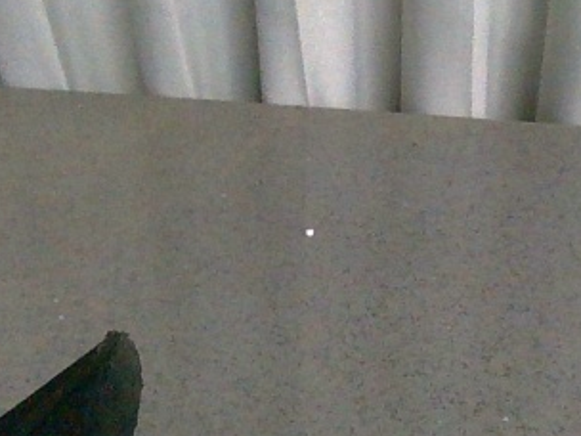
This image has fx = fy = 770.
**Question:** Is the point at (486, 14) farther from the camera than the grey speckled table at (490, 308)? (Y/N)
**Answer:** Y

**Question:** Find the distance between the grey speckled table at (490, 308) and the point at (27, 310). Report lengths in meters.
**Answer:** about 0.296 m

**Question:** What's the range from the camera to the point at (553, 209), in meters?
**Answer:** about 0.570 m

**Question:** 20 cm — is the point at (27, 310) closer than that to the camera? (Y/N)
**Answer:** N

